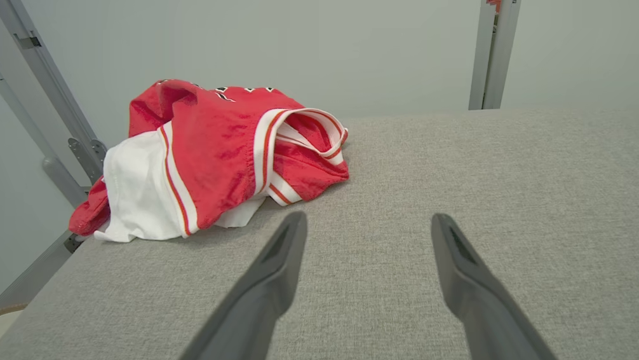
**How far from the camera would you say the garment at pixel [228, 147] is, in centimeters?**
24.1 centimeters

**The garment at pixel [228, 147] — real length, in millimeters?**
230 millimeters

